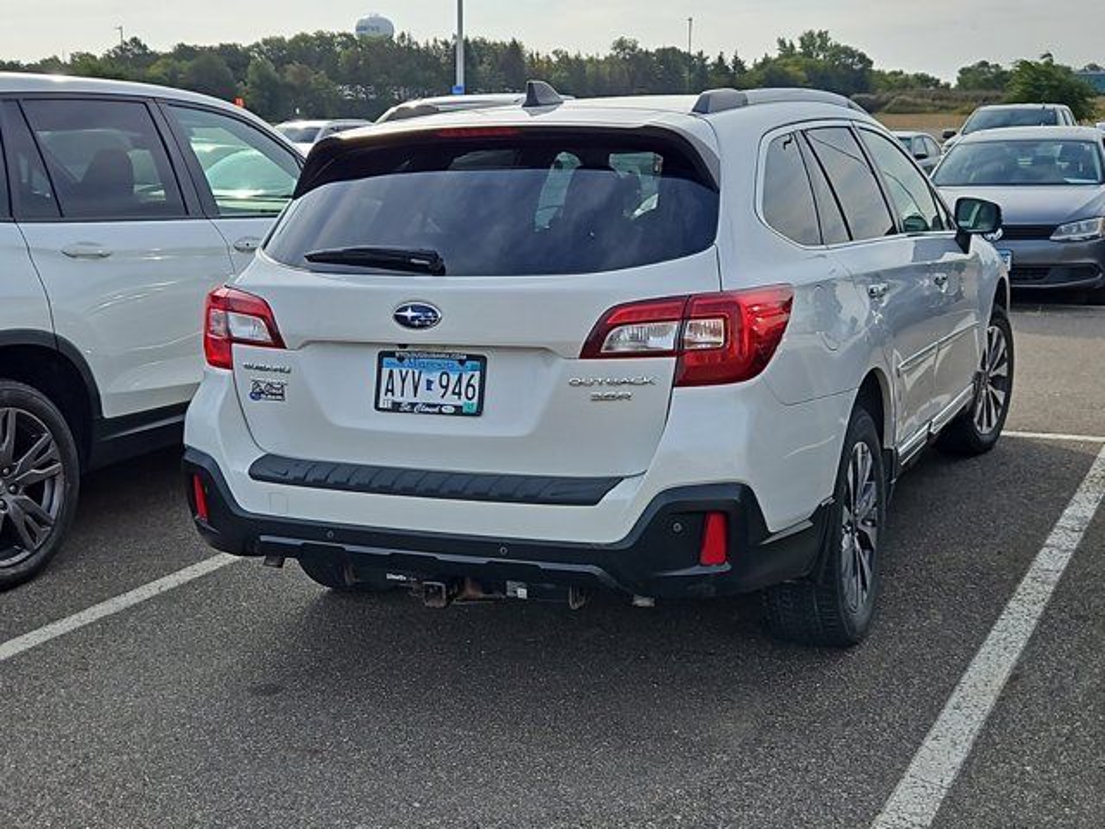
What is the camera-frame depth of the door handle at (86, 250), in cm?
527.3
